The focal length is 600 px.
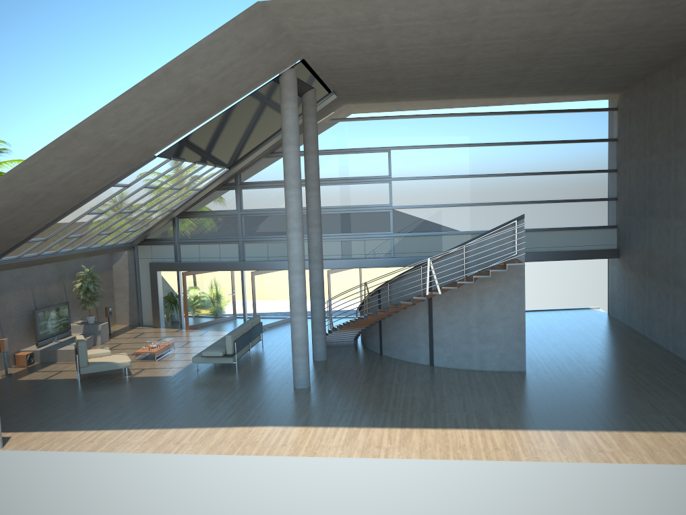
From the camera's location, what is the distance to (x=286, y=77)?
12.6m

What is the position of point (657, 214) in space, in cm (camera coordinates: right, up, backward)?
(830, 115, -1579)

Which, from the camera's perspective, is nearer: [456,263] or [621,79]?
[456,263]

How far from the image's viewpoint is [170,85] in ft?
33.4

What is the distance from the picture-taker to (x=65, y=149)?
10.3 metres

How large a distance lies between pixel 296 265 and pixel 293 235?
2.17ft

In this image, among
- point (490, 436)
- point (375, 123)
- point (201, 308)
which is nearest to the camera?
point (490, 436)

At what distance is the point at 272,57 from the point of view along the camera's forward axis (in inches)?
455

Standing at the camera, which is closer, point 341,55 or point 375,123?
point 341,55

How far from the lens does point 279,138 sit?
17.6m

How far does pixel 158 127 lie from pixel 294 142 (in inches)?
110

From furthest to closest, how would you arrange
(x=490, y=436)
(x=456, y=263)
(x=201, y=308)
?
(x=201, y=308), (x=456, y=263), (x=490, y=436)

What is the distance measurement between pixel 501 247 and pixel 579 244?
680cm

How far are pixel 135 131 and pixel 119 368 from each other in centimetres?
626

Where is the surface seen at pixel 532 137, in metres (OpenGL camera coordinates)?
(5.99, 3.78, -18.89)

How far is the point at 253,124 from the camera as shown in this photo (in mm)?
15008

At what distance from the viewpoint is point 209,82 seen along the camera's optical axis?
11.0 meters

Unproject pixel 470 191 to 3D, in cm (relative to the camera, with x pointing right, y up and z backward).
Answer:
(402, 210, -1892)

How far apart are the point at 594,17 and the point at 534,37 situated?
1.33 metres

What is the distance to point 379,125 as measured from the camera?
18792 mm

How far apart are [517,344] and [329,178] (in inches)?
325

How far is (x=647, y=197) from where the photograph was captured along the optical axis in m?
16.5

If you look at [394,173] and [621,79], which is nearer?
[621,79]
